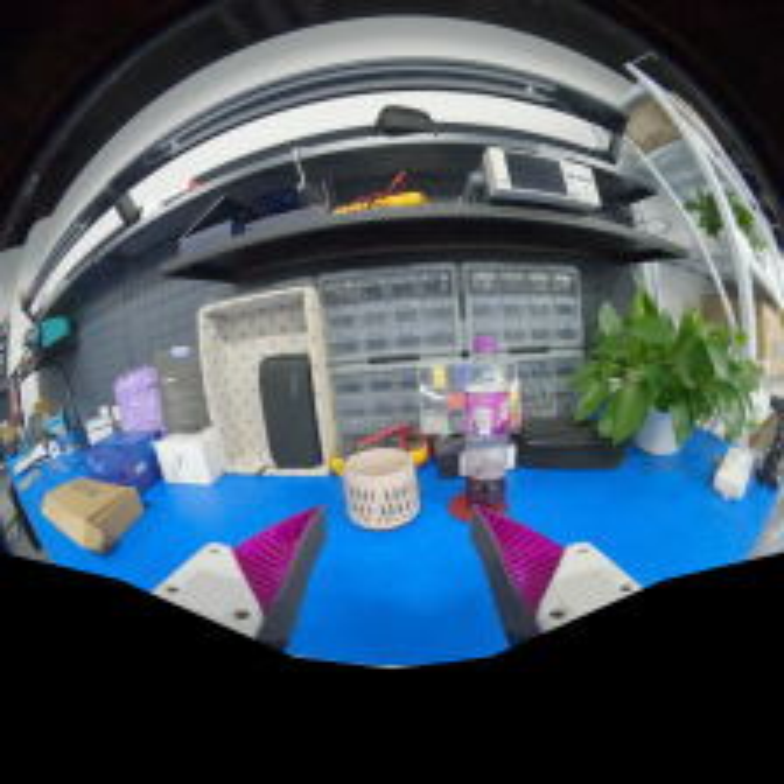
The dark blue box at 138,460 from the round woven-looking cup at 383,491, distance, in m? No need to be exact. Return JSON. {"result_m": 0.54}
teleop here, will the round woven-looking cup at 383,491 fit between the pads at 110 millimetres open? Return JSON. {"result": true}
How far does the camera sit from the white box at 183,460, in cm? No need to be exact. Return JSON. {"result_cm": 51}
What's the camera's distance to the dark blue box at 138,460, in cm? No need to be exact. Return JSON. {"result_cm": 46}
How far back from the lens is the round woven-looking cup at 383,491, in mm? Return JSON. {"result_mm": 358}
